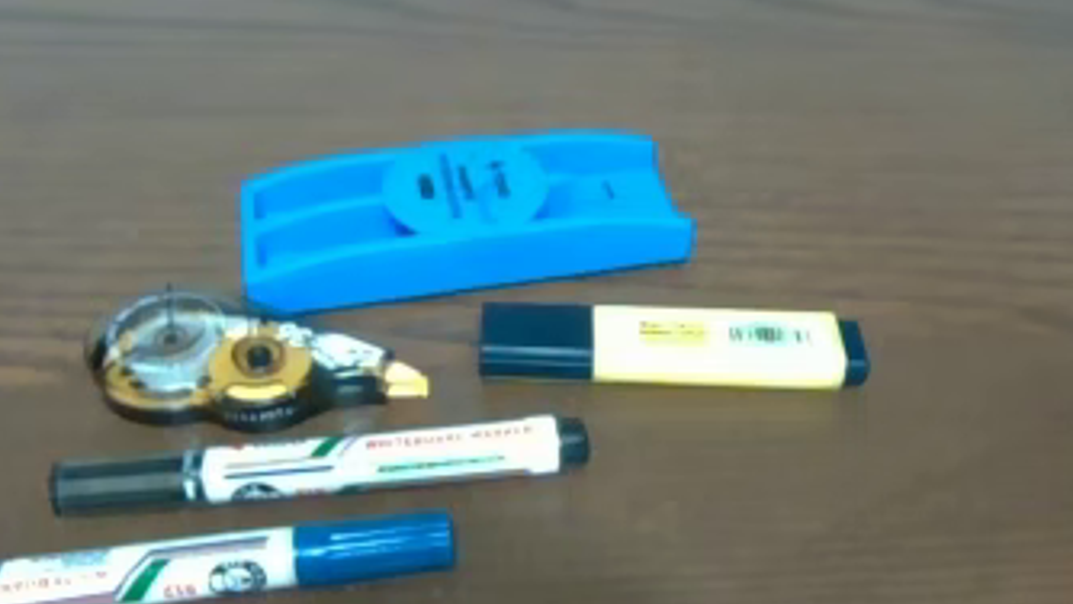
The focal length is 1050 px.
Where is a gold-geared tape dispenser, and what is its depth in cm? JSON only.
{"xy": [191, 361], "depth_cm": 30.0}
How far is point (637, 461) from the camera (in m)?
0.29
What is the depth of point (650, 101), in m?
0.43
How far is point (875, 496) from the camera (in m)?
0.29
